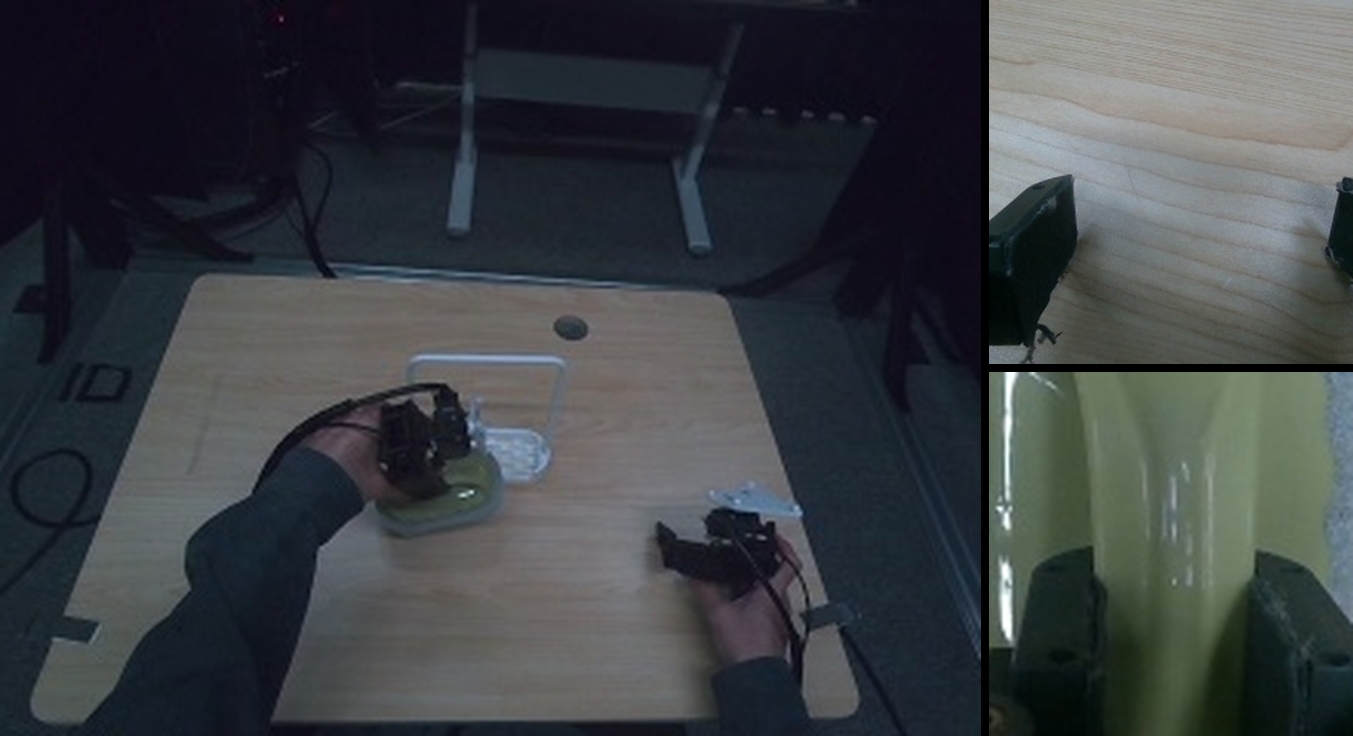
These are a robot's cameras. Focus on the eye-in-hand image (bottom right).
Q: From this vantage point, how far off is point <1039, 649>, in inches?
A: 3.1 inches
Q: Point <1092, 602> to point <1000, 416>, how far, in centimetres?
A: 3.9 centimetres
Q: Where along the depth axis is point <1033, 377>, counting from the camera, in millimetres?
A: 109 millimetres
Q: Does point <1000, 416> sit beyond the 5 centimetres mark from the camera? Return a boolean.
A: true
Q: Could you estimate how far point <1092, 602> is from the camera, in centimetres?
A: 9.1 centimetres
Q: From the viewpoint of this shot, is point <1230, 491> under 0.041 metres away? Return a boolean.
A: false
